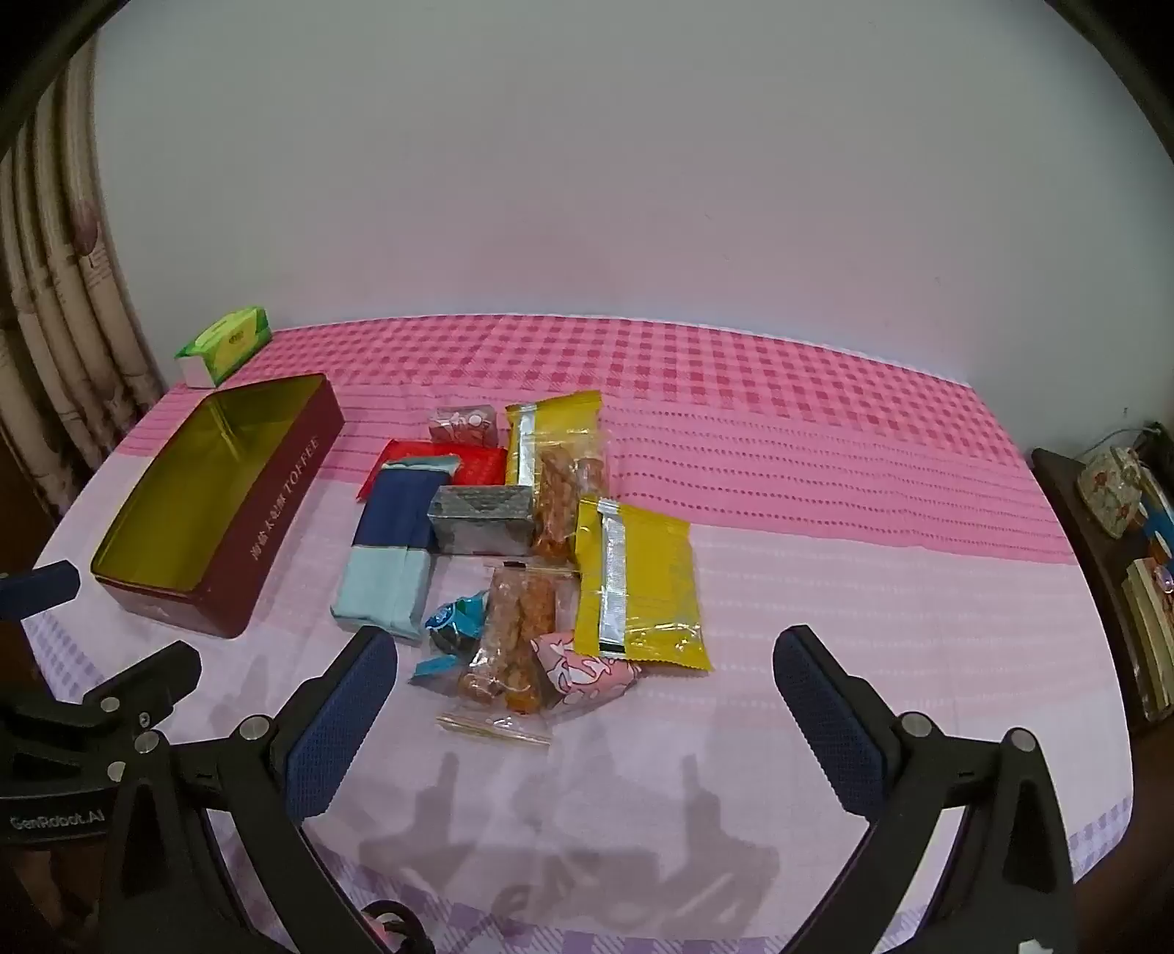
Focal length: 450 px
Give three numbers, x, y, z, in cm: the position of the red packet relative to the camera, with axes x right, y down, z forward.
(-7.1, -2.3, 30.5)
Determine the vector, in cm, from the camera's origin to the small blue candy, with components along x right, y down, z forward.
(-6.1, 5.9, 20.5)
